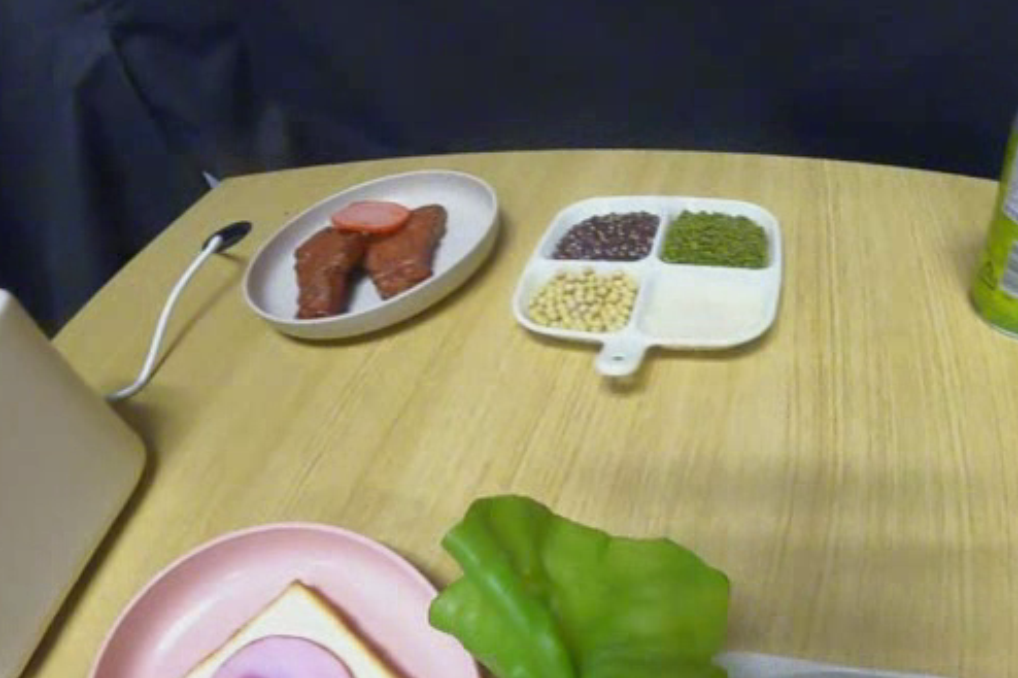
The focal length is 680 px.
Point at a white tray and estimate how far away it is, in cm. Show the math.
Pixel: (676, 285)
Edges: (516, 286), (779, 286)
Span in the image = 779 - 516 = 263 px
Actual span ≈ 16.4 cm
Distance from the camera = focal length · actual span / span in the image = 680 · 16.4 / 263 = 42.4 cm
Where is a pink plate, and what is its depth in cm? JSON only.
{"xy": [219, 584], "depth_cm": 29.3}
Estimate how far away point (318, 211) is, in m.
0.53
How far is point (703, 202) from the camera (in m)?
0.46
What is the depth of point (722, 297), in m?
0.38
